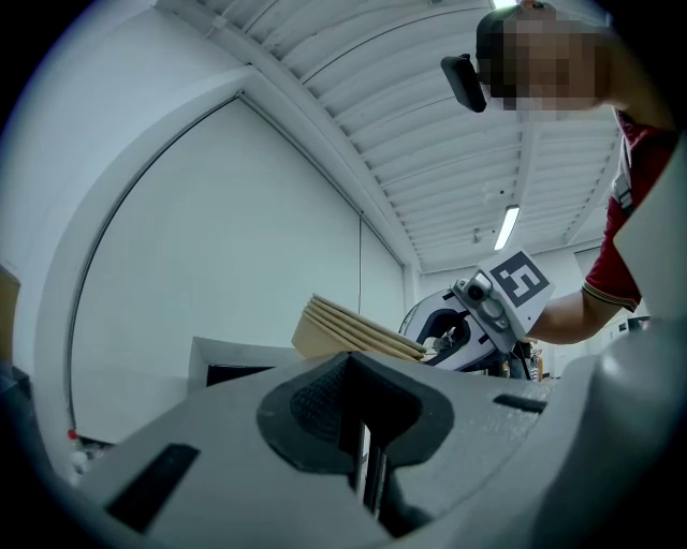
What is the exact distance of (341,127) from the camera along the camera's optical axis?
1327mm

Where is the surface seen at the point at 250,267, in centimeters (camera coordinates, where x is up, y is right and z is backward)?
(3.2, -50.0, -79.3)

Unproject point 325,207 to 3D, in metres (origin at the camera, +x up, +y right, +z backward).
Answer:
(0.620, -0.176, -1.448)

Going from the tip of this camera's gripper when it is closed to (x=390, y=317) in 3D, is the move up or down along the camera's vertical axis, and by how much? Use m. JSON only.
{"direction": "down", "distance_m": 0.605}

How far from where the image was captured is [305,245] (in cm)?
115.9

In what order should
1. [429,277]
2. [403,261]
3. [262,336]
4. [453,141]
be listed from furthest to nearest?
[429,277], [403,261], [453,141], [262,336]

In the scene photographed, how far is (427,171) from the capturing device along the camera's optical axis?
170.9 centimetres

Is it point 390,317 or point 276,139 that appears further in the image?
point 390,317

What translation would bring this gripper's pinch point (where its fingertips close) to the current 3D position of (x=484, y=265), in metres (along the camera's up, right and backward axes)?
(0.063, 0.157, -0.046)

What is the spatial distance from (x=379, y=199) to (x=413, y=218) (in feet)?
2.864

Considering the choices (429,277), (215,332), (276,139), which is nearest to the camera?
(215,332)

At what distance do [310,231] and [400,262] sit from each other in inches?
98.04

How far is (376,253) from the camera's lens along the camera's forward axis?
2.256 meters

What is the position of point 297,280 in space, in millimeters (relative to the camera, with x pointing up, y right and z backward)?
(-46, -310, -1049)

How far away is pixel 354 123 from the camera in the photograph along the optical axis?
1.287 metres

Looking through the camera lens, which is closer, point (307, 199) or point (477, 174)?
point (307, 199)

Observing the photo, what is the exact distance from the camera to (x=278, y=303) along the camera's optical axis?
2.951ft

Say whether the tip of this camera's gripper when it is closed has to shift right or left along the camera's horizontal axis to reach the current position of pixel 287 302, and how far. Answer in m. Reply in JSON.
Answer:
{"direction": "left", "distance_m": 0.359}

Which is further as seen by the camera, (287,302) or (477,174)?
(477,174)

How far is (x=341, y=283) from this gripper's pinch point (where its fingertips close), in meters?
1.349

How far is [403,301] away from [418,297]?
1.754 feet

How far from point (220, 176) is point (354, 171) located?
133.3 cm

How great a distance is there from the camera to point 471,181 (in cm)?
169.6

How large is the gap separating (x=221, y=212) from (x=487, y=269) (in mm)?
1011

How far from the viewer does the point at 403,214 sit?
249.9 centimetres

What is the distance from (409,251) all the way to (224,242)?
3126 mm

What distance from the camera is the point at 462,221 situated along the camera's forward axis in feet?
7.925
